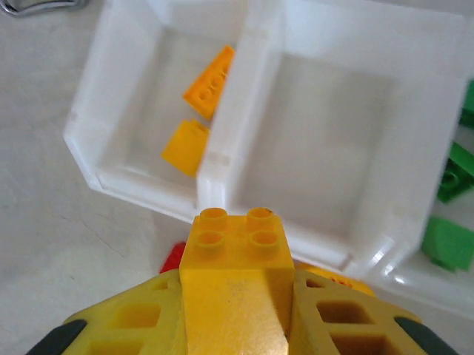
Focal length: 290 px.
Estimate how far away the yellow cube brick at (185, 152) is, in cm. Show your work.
True span: about 4.3 cm
Endpoints: (176, 168), (202, 125)
Span in pixels = sqrt((202 - 176)^2 + (168 - 125)^2) = 50 px
Distance from the camera = focal length * true span / span in pixels = 290 * 4.3 / 50 = 24.9 cm
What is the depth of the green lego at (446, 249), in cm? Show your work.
True span: about 3.4 cm
Endpoints: (441, 266), (456, 224)
Span in pixels = sqrt((456 - 441)^2 + (266 - 224)^2) = 45 px
Distance from the camera = focal length * true span / span in pixels = 290 * 3.4 / 45 = 21.9 cm
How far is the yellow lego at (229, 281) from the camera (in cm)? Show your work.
True span: about 2.9 cm
Endpoints: (181, 281), (292, 281)
Span in pixels = 292 - 181 = 111 px
Distance from the camera = focal length * true span / span in pixels = 290 * 2.9 / 111 = 7.6 cm
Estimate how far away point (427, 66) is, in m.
0.187
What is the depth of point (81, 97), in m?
0.218
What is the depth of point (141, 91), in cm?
28.0
